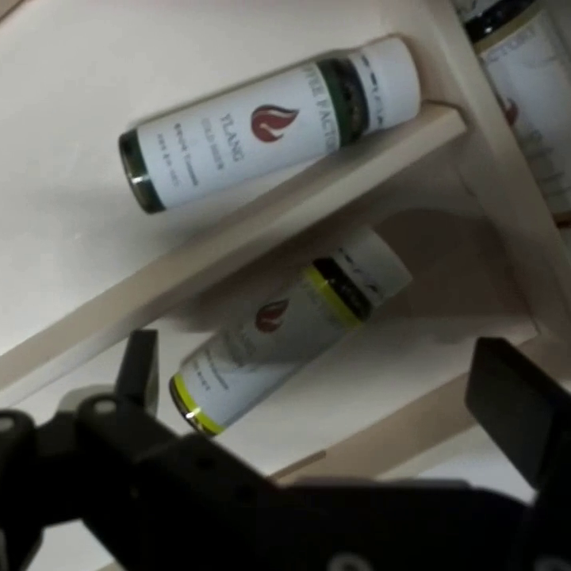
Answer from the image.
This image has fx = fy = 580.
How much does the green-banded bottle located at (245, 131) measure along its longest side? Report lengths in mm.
77 millimeters

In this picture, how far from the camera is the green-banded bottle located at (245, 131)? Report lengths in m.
0.144 meters

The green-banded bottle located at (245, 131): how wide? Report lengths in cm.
2.3 centimeters

